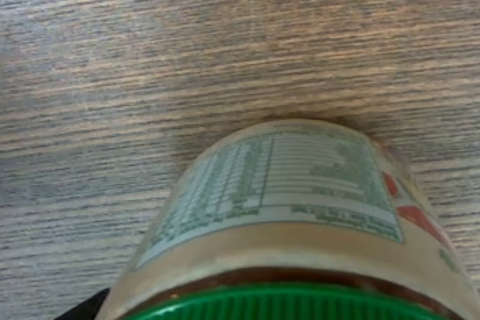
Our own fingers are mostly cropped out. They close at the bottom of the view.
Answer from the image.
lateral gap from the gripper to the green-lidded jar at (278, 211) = left 3 mm
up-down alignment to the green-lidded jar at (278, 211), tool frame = up 36 mm
